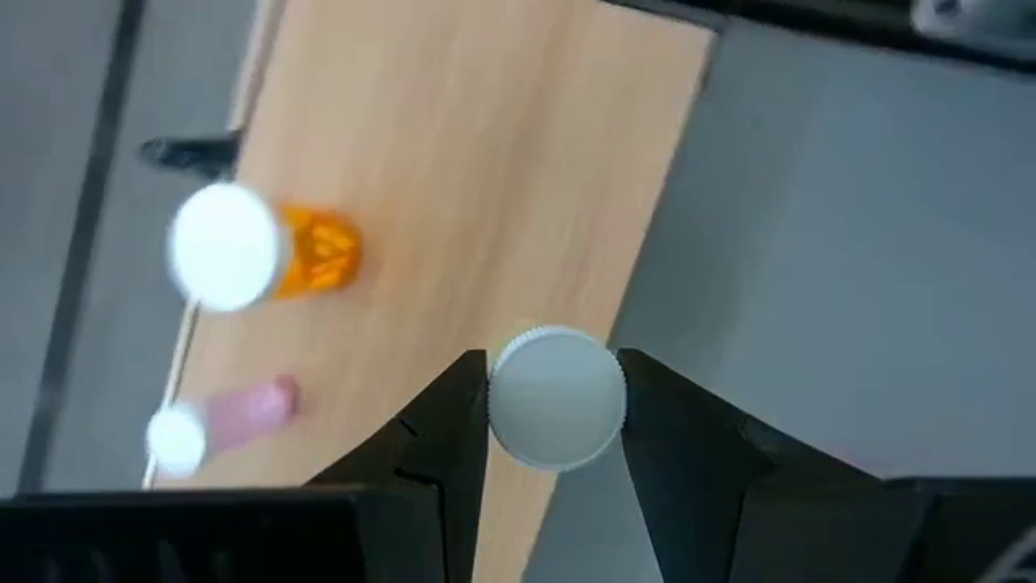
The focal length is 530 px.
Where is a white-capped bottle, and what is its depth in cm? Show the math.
Position in the image: (556, 397)
Endpoints: (556, 326), (556, 472)
Span in pixels = 472 − 326 = 146 px
Physical span ≈ 2.7 cm
Distance = focal length × physical span / span in pixels = 530 × 2.7 / 146 = 9.8 cm
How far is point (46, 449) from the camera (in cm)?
134.9
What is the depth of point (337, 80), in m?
0.247
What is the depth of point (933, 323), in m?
0.248
